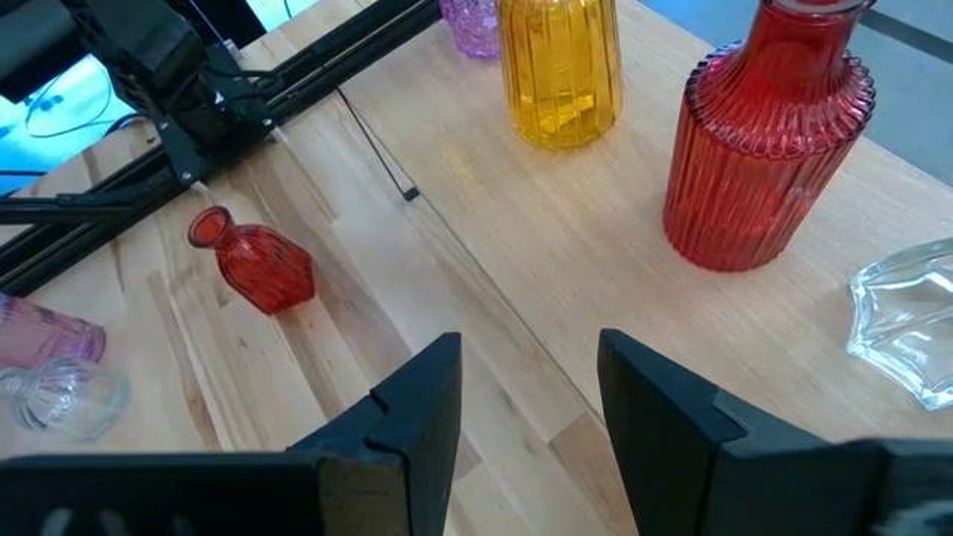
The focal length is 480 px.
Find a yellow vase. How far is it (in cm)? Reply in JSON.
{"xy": [557, 32], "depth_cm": 22.1}
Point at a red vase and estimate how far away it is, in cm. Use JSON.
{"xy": [779, 90], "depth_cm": 15.2}
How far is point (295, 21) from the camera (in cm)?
66.7
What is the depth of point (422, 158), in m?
0.306
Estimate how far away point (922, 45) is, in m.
1.434
